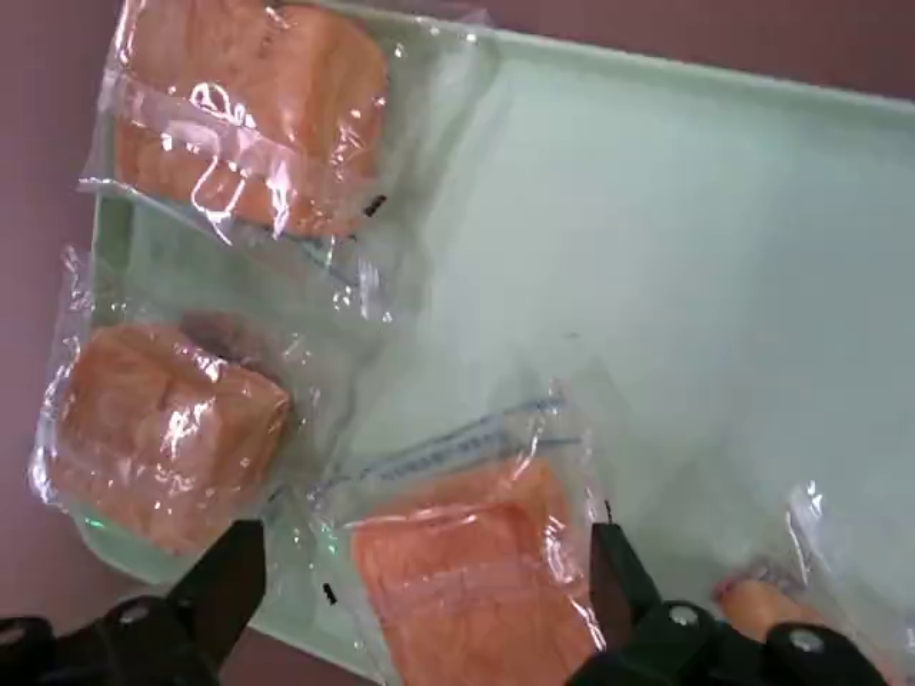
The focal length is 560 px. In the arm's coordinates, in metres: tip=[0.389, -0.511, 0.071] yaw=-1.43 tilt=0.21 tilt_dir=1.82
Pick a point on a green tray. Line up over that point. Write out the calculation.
Green tray: at (678, 232)
Spot straight below the gripper: (466, 471)
Gap right in the picture: about 0.073 m
Gap up in the picture: about 0.086 m
Picture right, in the arm's axes = (cos(yaw), sin(yaw)) = (cos(-1.43), sin(-1.43)) = (0.140, -0.990)
Picture up, in the arm's axes = (-sin(yaw), cos(yaw)) = (0.990, 0.140)
Move = gap right * picture right + gap up * picture up = 0.073 * (0.140, -0.990) + 0.086 * (0.990, 0.140) = (0.095, -0.060) m
Target = tip + move = (0.389, -0.511) + (0.095, -0.060) = (0.484, -0.571) m
Distance to move = sqrt(0.095^2 + (-0.060)^2) = 0.112 m
Lined up already (within 0.02 m)? 0.112 >= 0.02, so no
